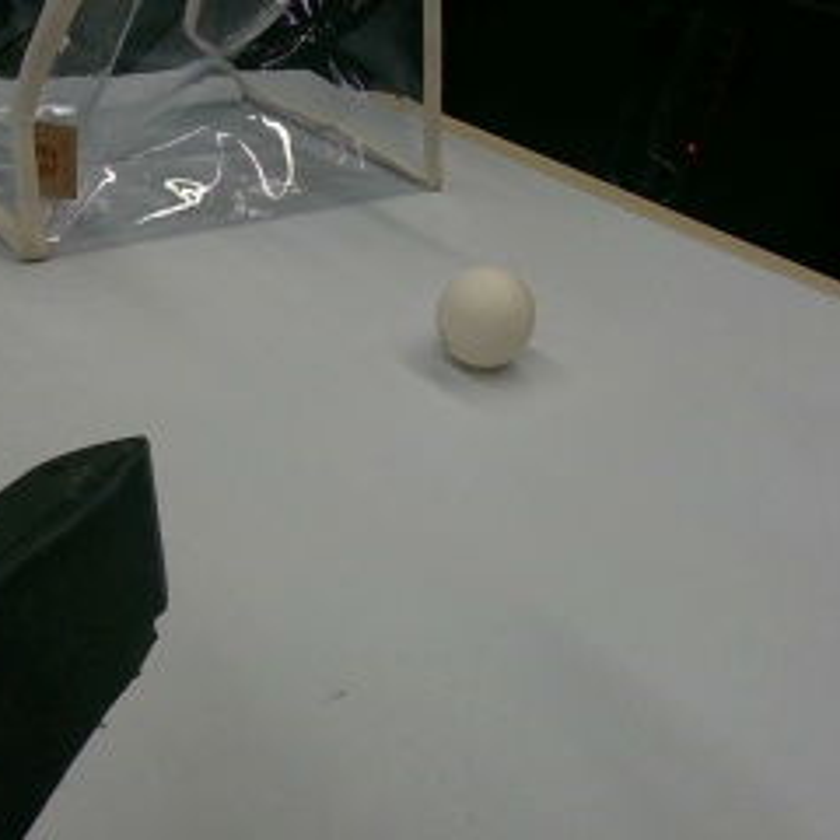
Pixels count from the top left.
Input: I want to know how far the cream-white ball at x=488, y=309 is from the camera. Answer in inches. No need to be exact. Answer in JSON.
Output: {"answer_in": 11}
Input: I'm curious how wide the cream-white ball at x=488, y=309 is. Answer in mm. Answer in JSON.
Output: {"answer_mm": 37}
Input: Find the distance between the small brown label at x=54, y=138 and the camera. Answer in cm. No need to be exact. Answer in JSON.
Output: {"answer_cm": 33}
